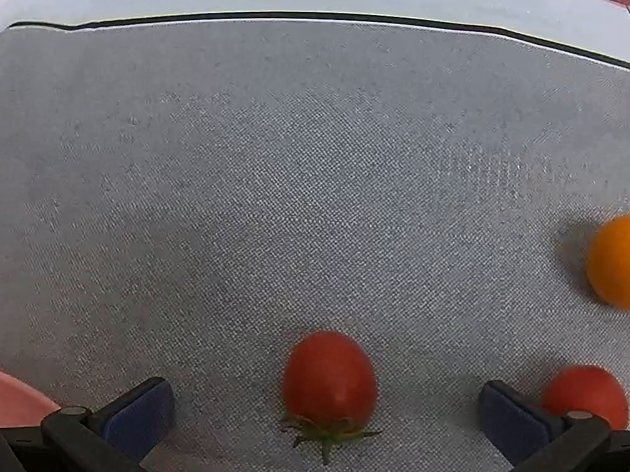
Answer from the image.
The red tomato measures 2.9 cm across.
